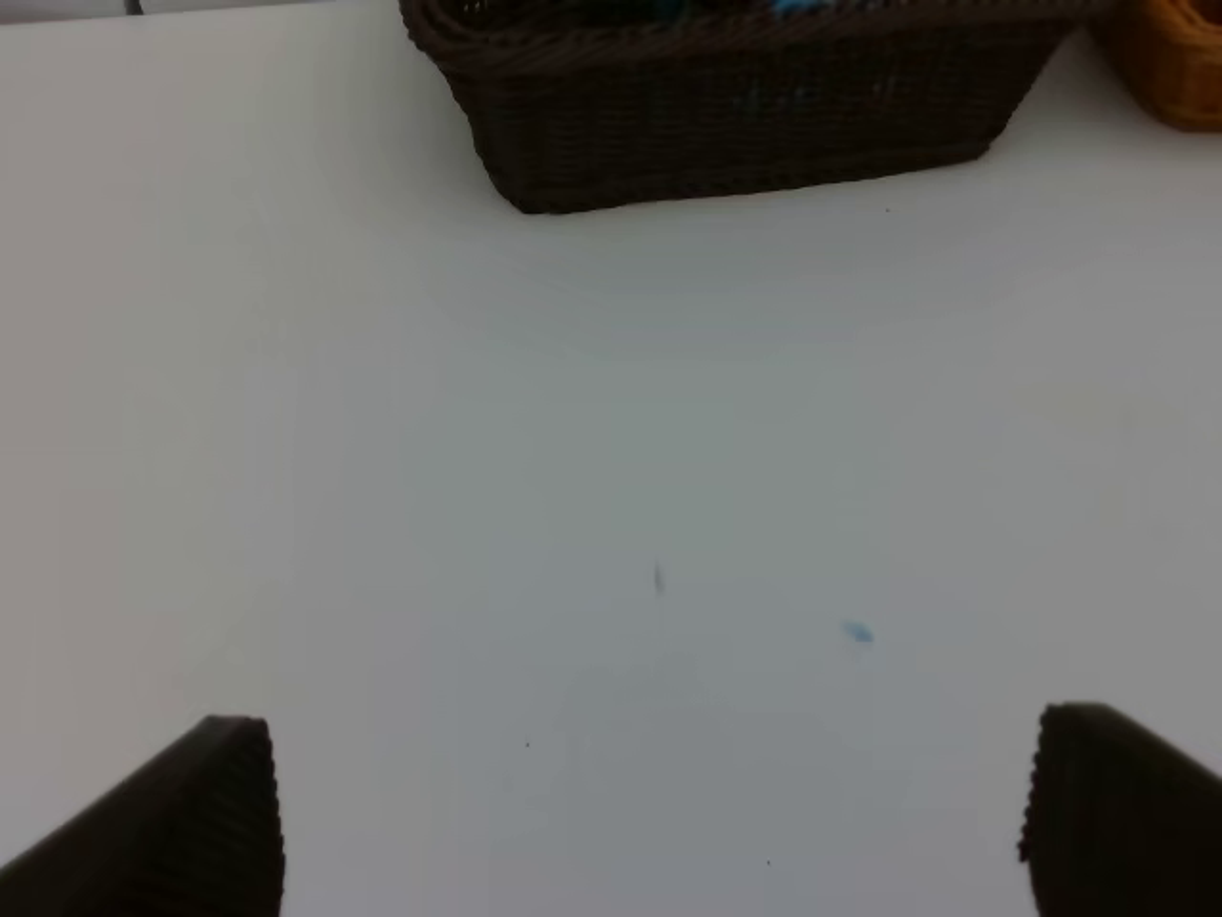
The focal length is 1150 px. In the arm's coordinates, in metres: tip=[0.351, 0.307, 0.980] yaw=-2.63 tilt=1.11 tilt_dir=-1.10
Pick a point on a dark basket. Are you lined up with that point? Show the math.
Dark basket: pixel (745, 115)
Spot straight below the gripper: below the picture
Gap right in the picture: about 0.068 m
Gap up in the picture: about 0.392 m
Picture right, in the arm's axes = (cos(yaw), sin(yaw)) = (cos(-2.63), sin(-2.63)) = (-0.872, -0.490)
Picture up, in the arm's axes = (-sin(yaw), cos(yaw)) = (0.490, -0.872)
Move = gap right * picture right + gap up * picture up = 0.068 * (-0.872, -0.490) + 0.392 * (0.490, -0.872) = (0.133, -0.375) m
Goal = tip + move = (0.351, 0.307) + (0.133, -0.375) = (0.484, -0.068) m
Length of the move = sqrt(0.133^2 + (-0.375)^2) = 0.398 m
Lined up (within 0.02 m)? 0.398 >= 0.02, so no
